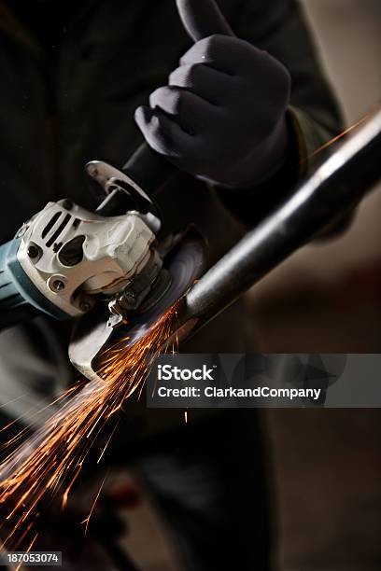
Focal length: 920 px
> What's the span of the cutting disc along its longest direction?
I'd guess 12.5 cm.
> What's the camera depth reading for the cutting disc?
About 67.4 cm from the camera.
